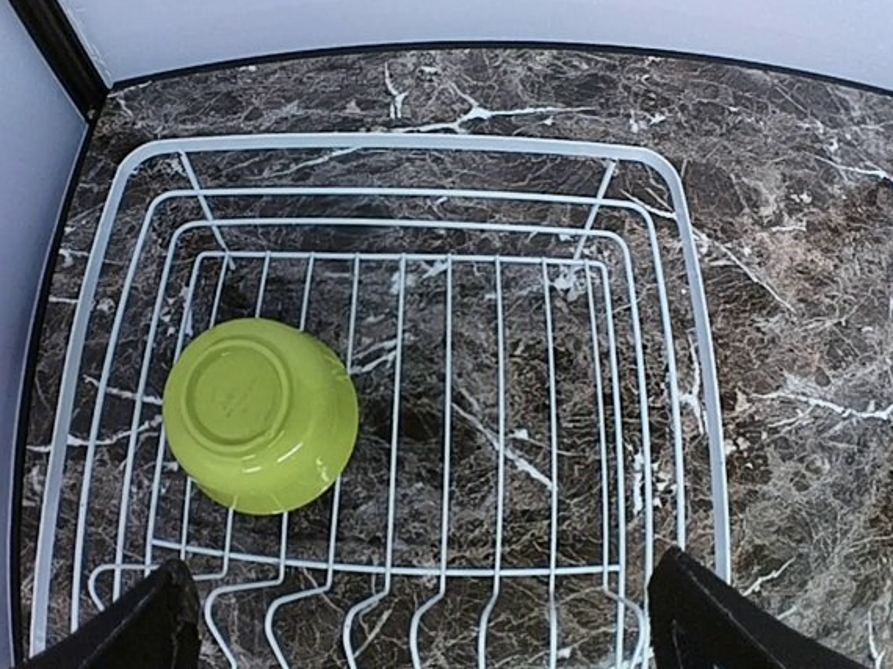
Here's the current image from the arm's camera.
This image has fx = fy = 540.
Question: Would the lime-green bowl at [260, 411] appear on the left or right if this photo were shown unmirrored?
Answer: left

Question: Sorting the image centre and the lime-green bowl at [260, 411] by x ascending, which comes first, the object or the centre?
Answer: the object

